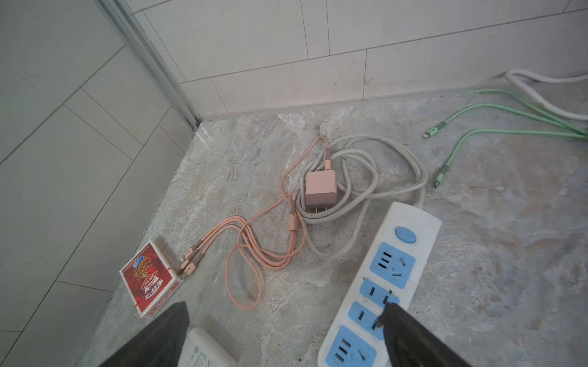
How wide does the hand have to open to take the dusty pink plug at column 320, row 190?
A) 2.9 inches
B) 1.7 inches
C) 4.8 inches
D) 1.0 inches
B) 1.7 inches
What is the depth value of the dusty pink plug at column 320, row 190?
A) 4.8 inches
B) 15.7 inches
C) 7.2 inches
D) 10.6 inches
D) 10.6 inches
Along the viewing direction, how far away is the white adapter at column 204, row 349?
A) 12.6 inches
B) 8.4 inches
B) 8.4 inches
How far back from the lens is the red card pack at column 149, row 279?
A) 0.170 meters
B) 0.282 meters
B) 0.282 meters
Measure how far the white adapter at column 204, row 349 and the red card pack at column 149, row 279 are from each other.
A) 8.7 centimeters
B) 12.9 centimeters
B) 12.9 centimeters
